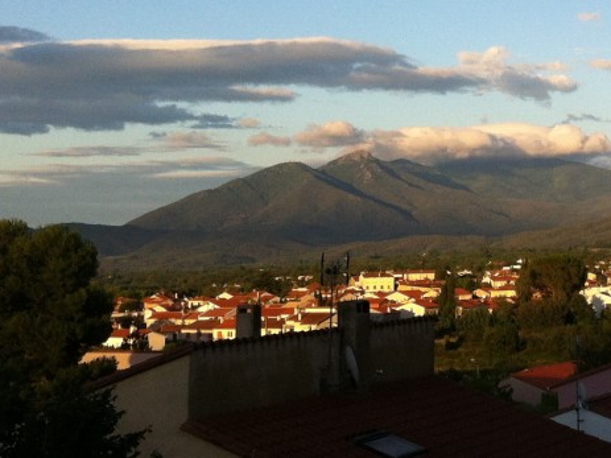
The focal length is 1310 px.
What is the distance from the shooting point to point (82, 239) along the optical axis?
33.6m

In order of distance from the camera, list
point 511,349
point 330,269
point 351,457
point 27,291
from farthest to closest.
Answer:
point 511,349 > point 27,291 > point 330,269 > point 351,457

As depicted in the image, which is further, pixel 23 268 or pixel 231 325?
pixel 231 325

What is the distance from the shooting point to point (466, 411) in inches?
636

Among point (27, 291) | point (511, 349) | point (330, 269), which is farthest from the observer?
point (511, 349)

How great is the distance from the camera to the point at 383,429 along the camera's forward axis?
1444 cm

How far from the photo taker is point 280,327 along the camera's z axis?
74.3 metres

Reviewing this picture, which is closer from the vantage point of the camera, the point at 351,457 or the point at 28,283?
the point at 351,457

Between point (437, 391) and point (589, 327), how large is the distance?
47371 mm

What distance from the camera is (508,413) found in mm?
16581

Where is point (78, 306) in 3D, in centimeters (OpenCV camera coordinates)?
(-518, 179, 3078)

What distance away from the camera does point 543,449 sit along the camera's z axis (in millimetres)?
15344

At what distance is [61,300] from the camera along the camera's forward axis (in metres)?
31.1

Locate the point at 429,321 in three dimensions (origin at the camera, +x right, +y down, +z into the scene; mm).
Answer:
(1675, 1250, 17687)

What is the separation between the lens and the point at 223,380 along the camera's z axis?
13.3m

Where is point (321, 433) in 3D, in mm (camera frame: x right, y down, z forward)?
(166, 2119, 13646)

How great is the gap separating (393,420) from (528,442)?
180cm

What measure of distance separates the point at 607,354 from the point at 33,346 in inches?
924

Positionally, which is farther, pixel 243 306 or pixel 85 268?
pixel 85 268

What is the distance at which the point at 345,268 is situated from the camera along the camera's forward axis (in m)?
16.9

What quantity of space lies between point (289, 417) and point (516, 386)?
89.3ft

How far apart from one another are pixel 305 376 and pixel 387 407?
1185 mm

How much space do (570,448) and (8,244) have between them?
19.0m
